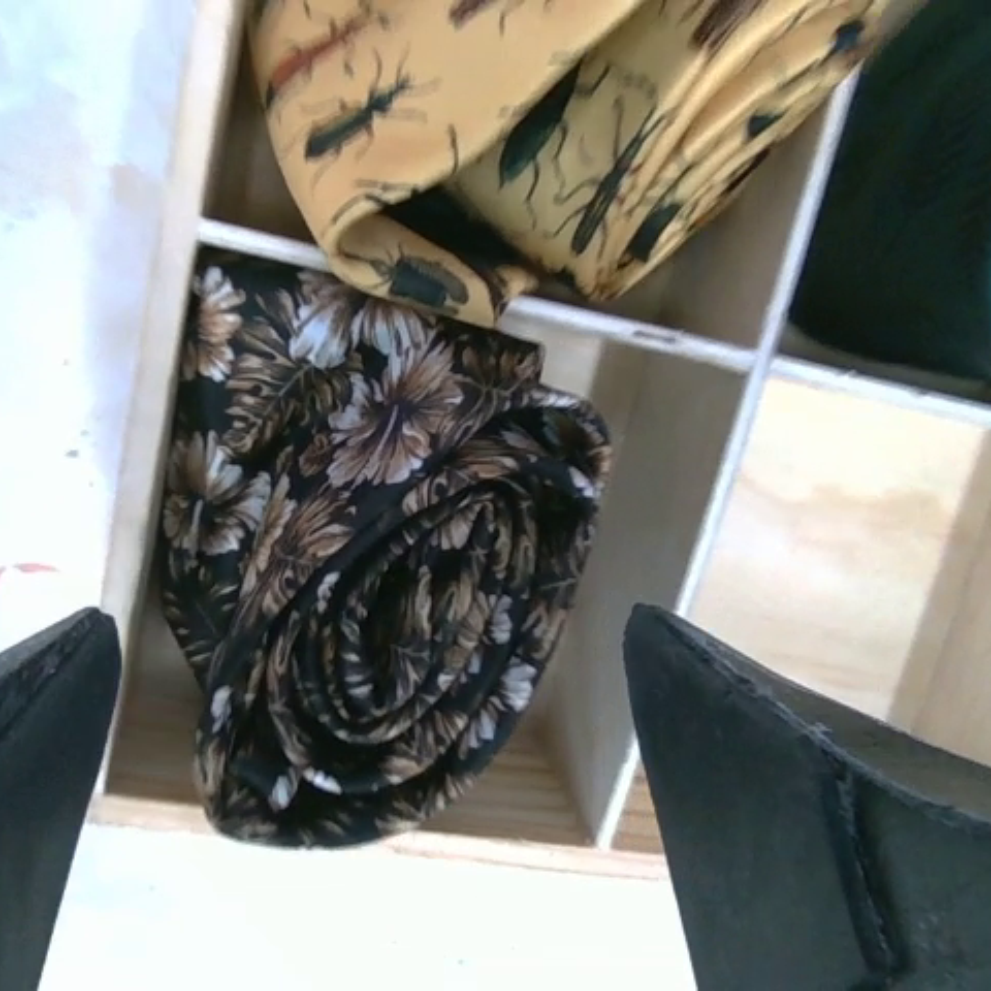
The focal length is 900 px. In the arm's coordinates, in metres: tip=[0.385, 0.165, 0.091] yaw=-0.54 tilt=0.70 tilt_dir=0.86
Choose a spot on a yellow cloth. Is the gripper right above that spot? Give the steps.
Yellow cloth: pixel (579, 118)
Where the gripper would land: (361, 600)
Gap right in the picture ≈ 0.035 m
Gap up in the picture ≈ 0.082 m
Picture right, in the arm's axes = (cos(yaw), sin(yaw)) = (cos(-0.54), sin(-0.54)) = (0.858, -0.514)
Picture up, in the arm's axes = (-sin(yaw), cos(yaw)) = (0.514, 0.858)
Move = gap right × picture right + gap up × picture up = 0.035 × (0.858, -0.514) + 0.082 × (0.514, 0.858) = (0.072, 0.052) m
New position = tip + move = (0.385, 0.165) + (0.072, 0.052) = (0.457, 0.217) m
Length of the move = √(0.072² + 0.052²) = 0.089 m
Lined up (within 0.02 m)? 0.089 ≥ 0.02, so no
